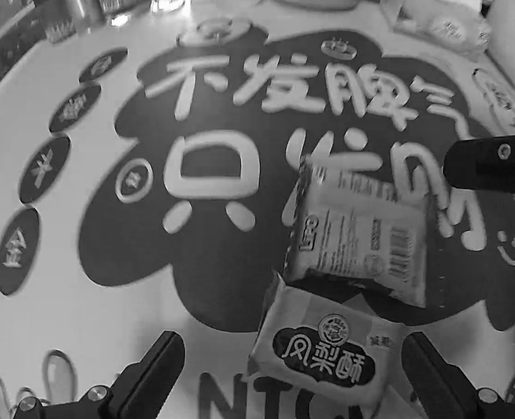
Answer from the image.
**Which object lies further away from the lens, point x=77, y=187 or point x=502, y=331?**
point x=77, y=187

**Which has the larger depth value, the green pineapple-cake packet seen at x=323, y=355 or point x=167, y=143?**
point x=167, y=143

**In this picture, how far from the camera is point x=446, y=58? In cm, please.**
25.1

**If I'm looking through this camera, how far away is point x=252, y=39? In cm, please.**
24.3

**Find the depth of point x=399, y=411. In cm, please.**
9.3

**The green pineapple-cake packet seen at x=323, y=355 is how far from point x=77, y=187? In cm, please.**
18.1

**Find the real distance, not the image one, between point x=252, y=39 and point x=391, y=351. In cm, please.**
27.8

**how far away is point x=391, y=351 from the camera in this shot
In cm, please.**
10.0

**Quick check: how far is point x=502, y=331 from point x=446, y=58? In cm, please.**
30.6

